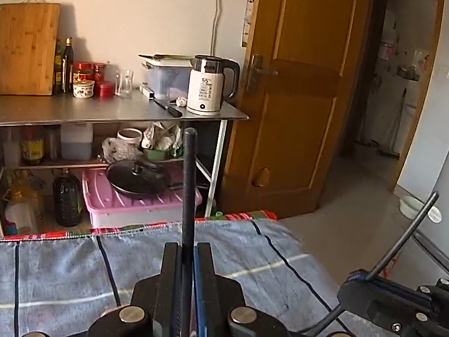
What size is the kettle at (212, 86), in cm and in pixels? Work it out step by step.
Physical size ≈ 24.2 cm
Endpoints: (210, 114), (216, 56)
Size in pixels = √((216 - 210)² + (114 - 56)²) = 58 px
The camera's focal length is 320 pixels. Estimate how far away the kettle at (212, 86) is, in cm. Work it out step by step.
Distance from the camera = focal length × physical size / size in pixels = 320 × 24.2 / 58 = 133.5 cm
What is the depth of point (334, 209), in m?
2.19
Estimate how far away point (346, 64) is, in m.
1.61
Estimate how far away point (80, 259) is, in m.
0.52
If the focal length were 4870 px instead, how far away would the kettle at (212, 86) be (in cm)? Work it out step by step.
Distance from the camera = focal length × physical size / size in pixels = 4870 × 24.2 / 58 = 2032.0 cm
